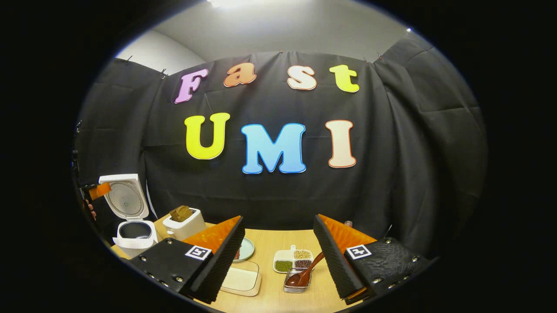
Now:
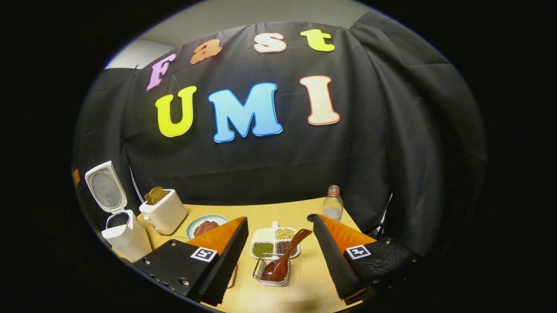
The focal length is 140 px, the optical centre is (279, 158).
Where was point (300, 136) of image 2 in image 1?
[320, 175]
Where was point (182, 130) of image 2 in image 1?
[211, 155]
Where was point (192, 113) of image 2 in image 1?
[223, 141]
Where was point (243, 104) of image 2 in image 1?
[273, 142]
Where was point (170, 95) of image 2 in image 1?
[202, 117]
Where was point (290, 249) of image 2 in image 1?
[312, 267]
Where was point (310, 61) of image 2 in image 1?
[336, 102]
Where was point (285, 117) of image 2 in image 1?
[309, 158]
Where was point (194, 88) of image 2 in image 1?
[227, 115]
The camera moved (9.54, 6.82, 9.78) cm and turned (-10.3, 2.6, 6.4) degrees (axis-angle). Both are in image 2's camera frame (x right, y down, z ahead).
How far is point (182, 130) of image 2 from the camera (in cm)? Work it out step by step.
Match in image 1: (211, 155)
Lens distortion: too large to triangulate
Depth by eye ~ 61.9 cm
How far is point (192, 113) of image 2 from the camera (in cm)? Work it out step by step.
Match in image 1: (223, 141)
Lens distortion: too large to triangulate
Depth by eye ~ 60.5 cm
